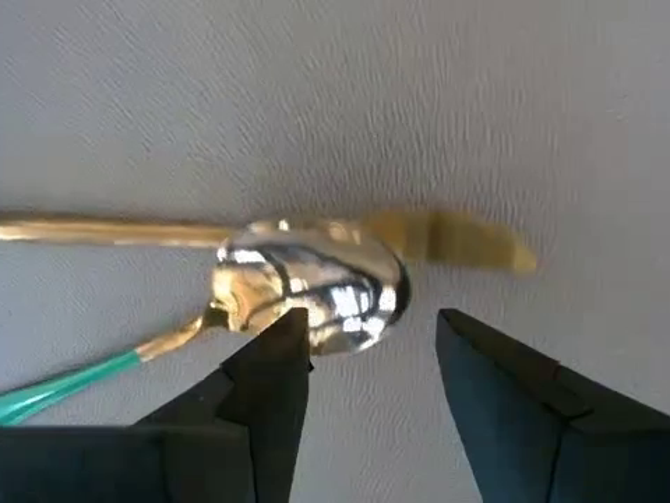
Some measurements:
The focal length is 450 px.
what depth is the spoon at [310, 294] at
=> 13.2 centimeters
Camera-to-crossed gold knife at [59, 232] range?
=> 15.1 centimeters
Which is nearest the camera out of pixel [390, 220] and pixel [466, 405]?
=> pixel [466, 405]
From this vantage point, how far off is pixel [25, 415]?
=> 17.5 centimeters
How far is pixel [317, 338] from me, looking through this camera?
=> 13.5 centimeters
Compare the depth of pixel [411, 382] and pixel [539, 60]. Which is farther?
=> pixel [411, 382]
